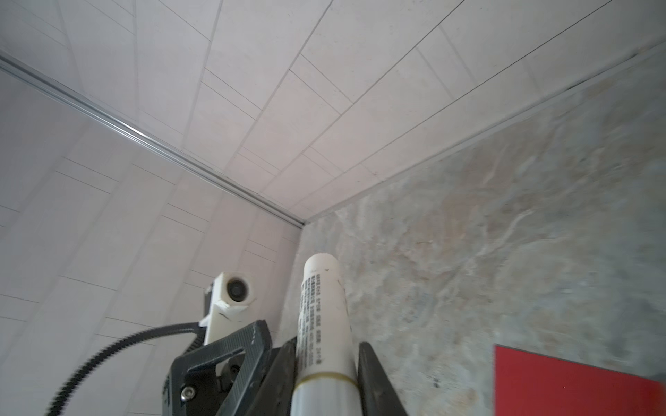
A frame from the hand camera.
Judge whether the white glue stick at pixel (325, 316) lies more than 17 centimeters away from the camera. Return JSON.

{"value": false}

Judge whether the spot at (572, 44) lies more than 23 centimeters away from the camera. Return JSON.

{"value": true}

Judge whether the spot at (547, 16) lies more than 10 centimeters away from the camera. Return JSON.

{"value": true}

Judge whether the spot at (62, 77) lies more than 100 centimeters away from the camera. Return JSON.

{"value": false}

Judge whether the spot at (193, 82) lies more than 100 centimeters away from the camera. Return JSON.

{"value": false}

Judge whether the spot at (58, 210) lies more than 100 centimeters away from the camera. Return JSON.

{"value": false}

